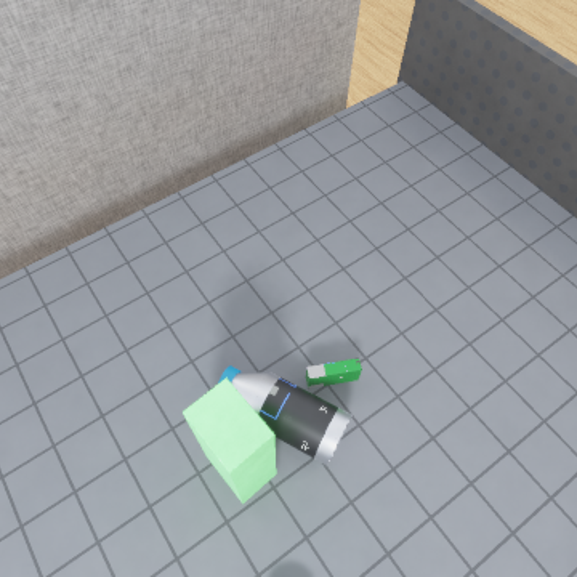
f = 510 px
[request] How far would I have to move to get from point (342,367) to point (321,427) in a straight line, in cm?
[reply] 8.2
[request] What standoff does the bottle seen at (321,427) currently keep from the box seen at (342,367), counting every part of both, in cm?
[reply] 1.4
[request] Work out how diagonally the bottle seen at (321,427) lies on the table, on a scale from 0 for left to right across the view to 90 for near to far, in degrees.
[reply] 29
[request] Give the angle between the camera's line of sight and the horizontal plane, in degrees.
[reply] 59
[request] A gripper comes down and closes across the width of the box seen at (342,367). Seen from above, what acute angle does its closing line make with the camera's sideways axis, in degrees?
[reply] 78
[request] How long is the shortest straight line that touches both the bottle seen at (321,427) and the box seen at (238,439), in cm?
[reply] 0.7
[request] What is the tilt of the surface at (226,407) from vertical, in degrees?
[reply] 90
